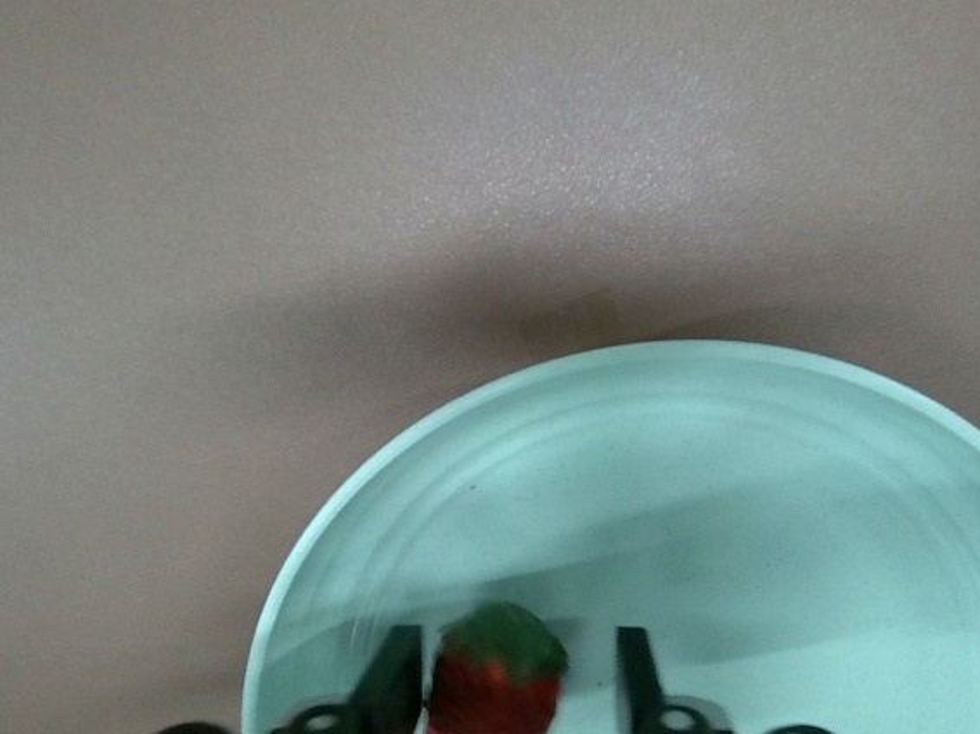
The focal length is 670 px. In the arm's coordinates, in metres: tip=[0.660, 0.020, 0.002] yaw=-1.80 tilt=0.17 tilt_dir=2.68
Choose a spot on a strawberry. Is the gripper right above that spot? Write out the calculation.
Strawberry: pixel (496, 689)
Where the gripper would land: (517, 662)
Gap right in the image ≈ -0.002 m
Gap up in the image ≈ 0.011 m (as if seen from straight overhead; perspective puts the point's pixel below the landing spot)
Image right, in the arm's axes = (cos(yaw), sin(yaw)) = (cos(-1.80), sin(-1.80)) = (-0.227, -0.974)
Image up, in the arm's axes = (-sin(yaw), cos(yaw)) = (0.974, -0.227)
Move = gap right * image right + gap up * image up = -0.002 * (-0.227, -0.974) + 0.011 * (0.974, -0.227) = (0.011, -0.001) m
Target = tip + move = (0.660, 0.020) + (0.011, -0.001) = (0.671, 0.019) m
Distance to move = sqrt(0.011^2 + (-0.001)^2) = 0.011 m
Lined up (within 0.02 m)? 0.011 < 0.02, so yes
